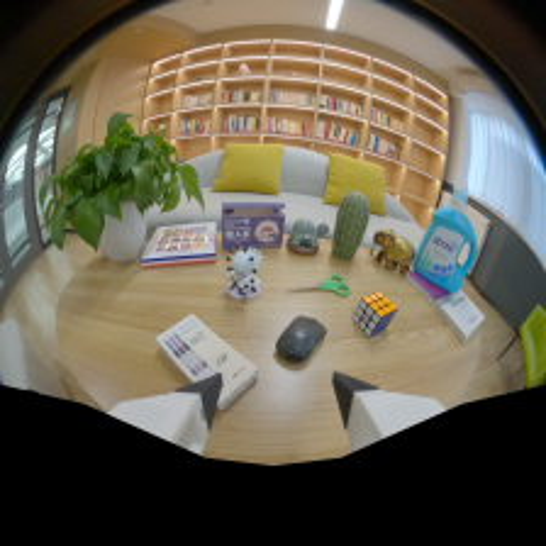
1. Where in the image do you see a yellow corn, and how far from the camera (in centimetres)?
I don't see a yellow corn.
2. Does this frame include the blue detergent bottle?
Yes.
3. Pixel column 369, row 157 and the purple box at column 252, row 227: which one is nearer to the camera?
The closer one is the purple box at column 252, row 227.
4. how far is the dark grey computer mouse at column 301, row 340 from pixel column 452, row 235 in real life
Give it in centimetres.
45.9 cm or so.
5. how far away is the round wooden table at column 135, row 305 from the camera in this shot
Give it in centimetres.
34.9 cm or so.
